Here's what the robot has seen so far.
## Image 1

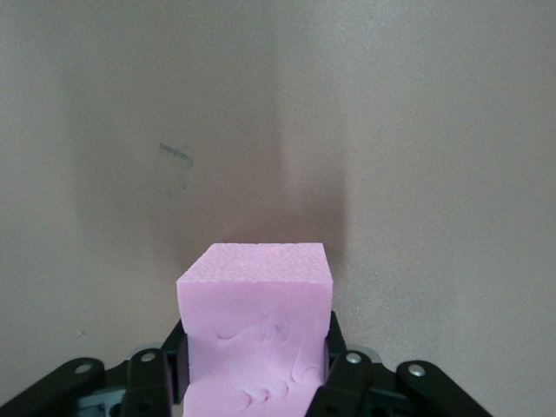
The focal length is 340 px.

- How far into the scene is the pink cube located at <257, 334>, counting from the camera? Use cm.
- 12.8 centimeters
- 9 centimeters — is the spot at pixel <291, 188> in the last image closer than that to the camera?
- No
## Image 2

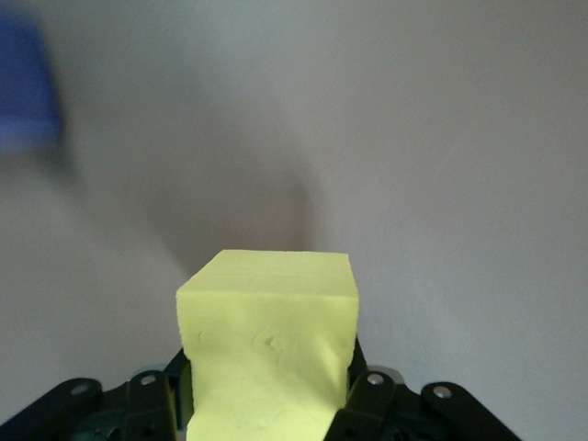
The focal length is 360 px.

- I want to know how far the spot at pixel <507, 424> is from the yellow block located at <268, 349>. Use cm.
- 21.6 centimeters
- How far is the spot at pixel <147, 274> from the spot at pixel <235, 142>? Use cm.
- 9.6 centimeters
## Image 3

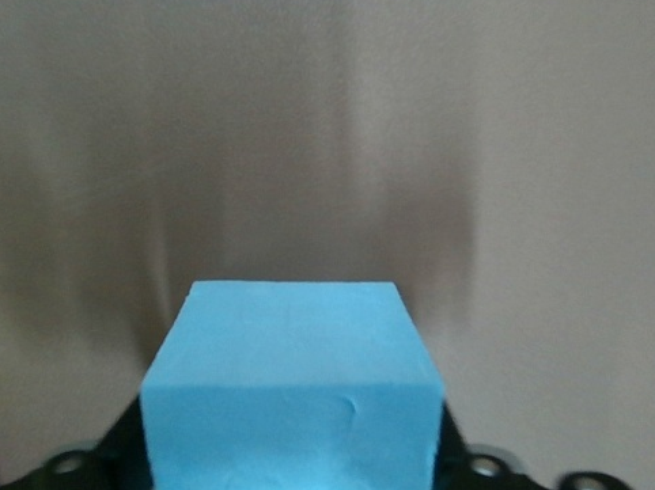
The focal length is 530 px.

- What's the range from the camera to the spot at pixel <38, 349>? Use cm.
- 16.0 centimeters
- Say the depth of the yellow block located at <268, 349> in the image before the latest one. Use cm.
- 12.2 centimeters
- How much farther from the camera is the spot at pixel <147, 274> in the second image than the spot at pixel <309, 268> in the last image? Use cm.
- 5.7 centimeters
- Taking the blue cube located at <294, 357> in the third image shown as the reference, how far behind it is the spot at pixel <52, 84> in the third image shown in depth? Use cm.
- 2.5 centimeters
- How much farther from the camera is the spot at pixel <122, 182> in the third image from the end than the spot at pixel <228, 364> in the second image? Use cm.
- 5.8 centimeters
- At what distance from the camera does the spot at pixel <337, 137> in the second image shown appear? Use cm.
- 20.4 centimeters
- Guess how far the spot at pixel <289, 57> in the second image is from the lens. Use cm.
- 19.5 centimeters
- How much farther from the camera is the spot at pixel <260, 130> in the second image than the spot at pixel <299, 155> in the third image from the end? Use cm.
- 2.7 centimeters
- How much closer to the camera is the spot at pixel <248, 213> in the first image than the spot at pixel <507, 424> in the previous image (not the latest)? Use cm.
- 6.1 centimeters
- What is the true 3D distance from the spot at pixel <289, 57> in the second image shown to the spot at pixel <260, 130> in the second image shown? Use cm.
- 4.3 centimeters
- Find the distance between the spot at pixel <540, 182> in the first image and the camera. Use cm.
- 17.1 centimeters
